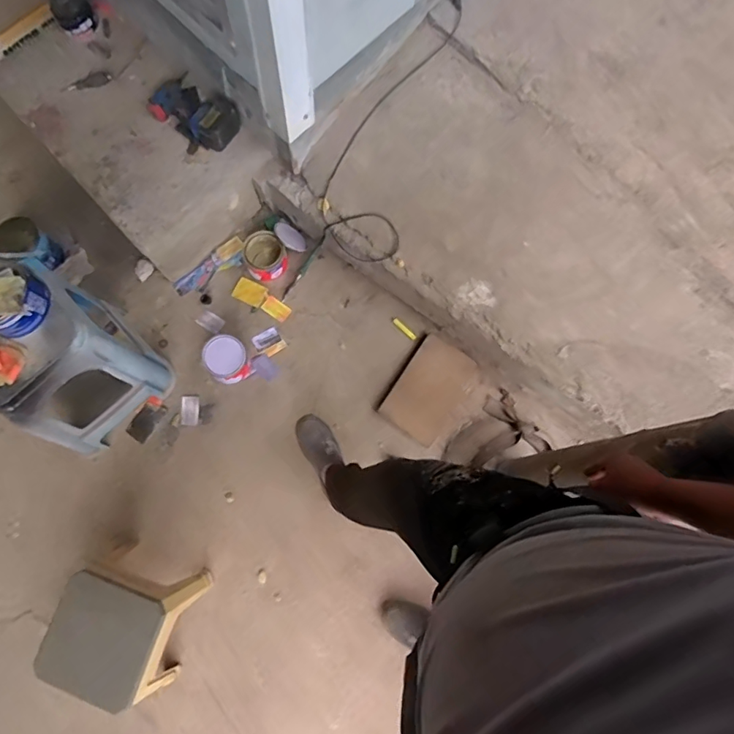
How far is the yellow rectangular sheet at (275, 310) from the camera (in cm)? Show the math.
Endpoints: (263, 301), (288, 317)
Physical span ≈ 9.5 cm
Span in pixels = √((288 − 263)² + (317 − 301)²) = 30 px
Focal length ≈ 500 px
Depth = focal length × physical span ÷ span in pixels = 500 × 9.5 ÷ 30 = 158.3 cm
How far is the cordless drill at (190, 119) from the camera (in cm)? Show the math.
Endpoints: (162, 82), (226, 147)
Physical span ≈ 26.5 cm
Span in pixels = √((226 − 162)² + (147 − 82)²) = 91 px
Depth = focal length × physical span ÷ span in pixels = 500 × 26.5 ÷ 91 = 145.6 cm
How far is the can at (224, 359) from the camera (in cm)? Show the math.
Endpoints: (201, 359), (249, 359)
Physical span ≈ 14.3 cm
Span in pixels = 249 − 201 = 48 px
Depth = focal length × physical span ÷ span in pixels = 500 × 14.3 ÷ 48 = 149.0 cm
